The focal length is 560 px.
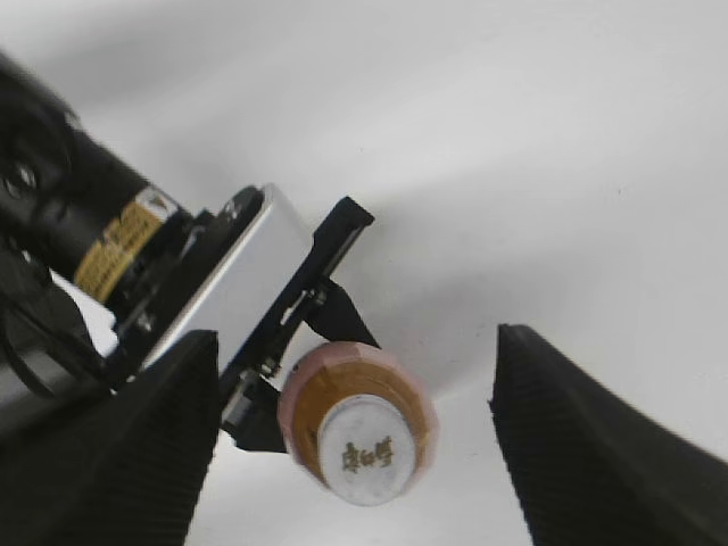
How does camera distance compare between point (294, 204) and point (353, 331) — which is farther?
point (294, 204)

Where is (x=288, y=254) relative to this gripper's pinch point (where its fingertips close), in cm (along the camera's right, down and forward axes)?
(-2.7, -2.5, 7.6)

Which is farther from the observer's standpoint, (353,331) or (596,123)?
(596,123)

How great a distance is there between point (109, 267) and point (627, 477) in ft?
0.700

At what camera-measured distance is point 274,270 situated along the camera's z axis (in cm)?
19.5

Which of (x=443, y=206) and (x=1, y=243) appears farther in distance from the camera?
(x=443, y=206)

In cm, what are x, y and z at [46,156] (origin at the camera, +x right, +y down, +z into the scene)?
(-13.0, -3.9, 22.8)

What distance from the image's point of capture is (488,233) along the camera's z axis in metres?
0.398

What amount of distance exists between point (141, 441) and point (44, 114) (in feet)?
0.649

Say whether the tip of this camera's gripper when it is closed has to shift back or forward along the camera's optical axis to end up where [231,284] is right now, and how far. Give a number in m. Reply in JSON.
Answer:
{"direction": "forward", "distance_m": 0.067}

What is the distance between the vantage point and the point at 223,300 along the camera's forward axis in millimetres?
187

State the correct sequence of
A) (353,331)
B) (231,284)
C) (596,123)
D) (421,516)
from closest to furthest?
1. (231,284)
2. (353,331)
3. (421,516)
4. (596,123)

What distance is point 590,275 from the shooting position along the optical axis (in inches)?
15.41

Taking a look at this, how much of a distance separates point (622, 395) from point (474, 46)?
269 millimetres

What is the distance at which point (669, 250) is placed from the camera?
392 millimetres

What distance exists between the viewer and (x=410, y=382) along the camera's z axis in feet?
0.731

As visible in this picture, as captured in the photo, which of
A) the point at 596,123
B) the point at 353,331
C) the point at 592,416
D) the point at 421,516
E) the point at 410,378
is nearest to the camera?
the point at 592,416

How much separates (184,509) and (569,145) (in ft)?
1.237

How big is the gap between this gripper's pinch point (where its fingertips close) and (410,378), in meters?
0.111

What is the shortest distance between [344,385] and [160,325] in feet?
0.226

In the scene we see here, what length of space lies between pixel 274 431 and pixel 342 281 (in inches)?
5.73

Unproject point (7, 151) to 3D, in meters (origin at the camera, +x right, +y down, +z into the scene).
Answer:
(-0.143, -0.040, 0.224)

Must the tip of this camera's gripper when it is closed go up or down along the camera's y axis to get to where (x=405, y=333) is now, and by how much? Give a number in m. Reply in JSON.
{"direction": "down", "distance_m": 0.031}

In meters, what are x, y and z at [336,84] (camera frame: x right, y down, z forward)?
(-0.023, -0.125, 0.417)

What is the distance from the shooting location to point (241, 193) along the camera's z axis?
0.684ft

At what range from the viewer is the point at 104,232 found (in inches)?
9.12

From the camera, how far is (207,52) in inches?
16.63
